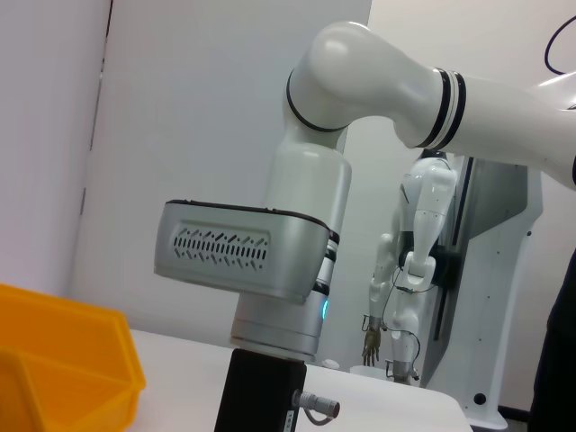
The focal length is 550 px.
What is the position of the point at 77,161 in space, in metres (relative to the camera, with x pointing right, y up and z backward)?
(-0.316, 0.088, -0.854)

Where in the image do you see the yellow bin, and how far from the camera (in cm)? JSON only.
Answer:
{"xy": [62, 364], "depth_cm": 52.5}

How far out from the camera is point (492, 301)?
2.033 m

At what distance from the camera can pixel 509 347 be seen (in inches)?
113.09

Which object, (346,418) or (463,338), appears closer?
(346,418)

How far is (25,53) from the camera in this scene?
0.658 meters

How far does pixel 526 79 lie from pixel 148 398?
99.28 inches

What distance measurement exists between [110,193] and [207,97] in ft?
0.722

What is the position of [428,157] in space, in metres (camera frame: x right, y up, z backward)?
(0.563, 0.232, -2.111)

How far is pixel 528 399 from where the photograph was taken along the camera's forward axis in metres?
2.893

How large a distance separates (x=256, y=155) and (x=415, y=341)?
1.263m

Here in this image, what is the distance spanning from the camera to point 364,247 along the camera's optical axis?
2.752 metres

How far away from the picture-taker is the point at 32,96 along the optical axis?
0.692m

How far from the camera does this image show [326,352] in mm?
2798

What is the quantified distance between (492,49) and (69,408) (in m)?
2.601

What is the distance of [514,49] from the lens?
2.604 meters

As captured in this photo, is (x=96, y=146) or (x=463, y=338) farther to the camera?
(x=463, y=338)

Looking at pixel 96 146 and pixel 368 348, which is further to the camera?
pixel 368 348
